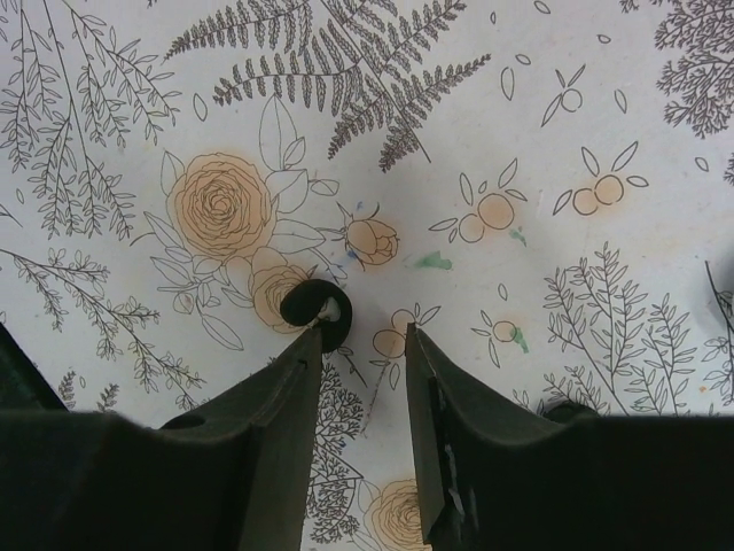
[request] Range to the surface at <508, 171>?
[reply] 15.0 cm
[request] Who is nearer to the camera, the surface at <45, 185> or the surface at <696, 72>?
[reply] the surface at <696, 72>
[request] how far away is the surface at <696, 72> from the surface at <327, 137>
[reply] 11.7 cm
[request] Quick one: depth of the surface at <256, 18>?
[reply] 15.0 cm
[request] State how much farther from the camera the surface at <327, 137> is than the surface at <218, 416>.
[reply] 7.8 cm
[request] Estimate how far from the lens the surface at <141, 119> is.
[reply] 16.2 cm
